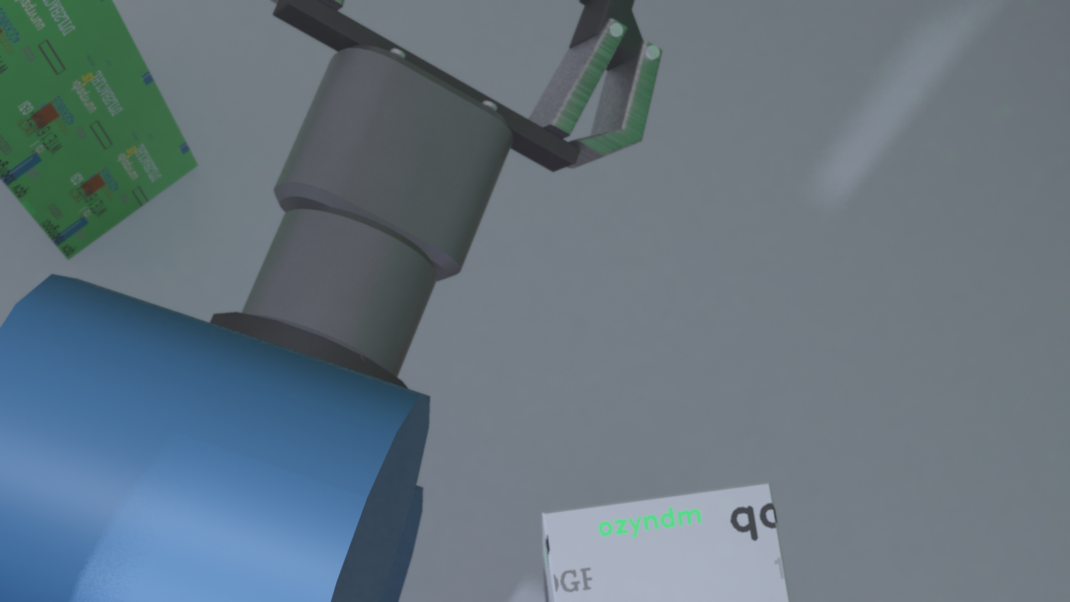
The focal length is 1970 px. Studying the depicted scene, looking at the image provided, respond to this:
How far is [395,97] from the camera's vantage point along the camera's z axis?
601 millimetres

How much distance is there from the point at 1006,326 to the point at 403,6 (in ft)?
0.968

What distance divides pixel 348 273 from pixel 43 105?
18.9cm

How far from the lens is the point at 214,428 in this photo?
44.2cm

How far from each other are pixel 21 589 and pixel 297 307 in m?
0.152

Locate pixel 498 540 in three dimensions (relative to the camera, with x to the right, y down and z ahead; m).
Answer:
(-0.015, 0.098, 0.805)

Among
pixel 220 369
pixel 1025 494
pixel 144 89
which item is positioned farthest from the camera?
pixel 1025 494

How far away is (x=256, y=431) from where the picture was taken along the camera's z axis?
1.453 ft

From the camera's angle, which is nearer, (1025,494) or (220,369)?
(220,369)

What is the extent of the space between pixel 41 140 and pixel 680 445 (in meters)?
0.284

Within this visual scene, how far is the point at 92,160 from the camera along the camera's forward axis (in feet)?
2.538

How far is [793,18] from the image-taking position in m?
0.865

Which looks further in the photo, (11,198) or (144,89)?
(11,198)

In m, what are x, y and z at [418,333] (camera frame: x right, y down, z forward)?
(-0.049, 0.014, 0.829)

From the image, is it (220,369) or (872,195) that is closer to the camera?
(220,369)

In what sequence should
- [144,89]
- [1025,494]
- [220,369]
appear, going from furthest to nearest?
[1025,494] → [144,89] → [220,369]

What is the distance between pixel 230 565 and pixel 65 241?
16.32 inches

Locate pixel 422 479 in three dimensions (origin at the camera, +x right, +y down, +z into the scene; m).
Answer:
(-0.046, 0.074, 0.812)

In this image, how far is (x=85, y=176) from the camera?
30.76 inches

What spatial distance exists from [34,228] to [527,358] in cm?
21.9

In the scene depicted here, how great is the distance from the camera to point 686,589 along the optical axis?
601mm

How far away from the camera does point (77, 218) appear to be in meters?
0.809

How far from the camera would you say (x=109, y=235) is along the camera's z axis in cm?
84.1
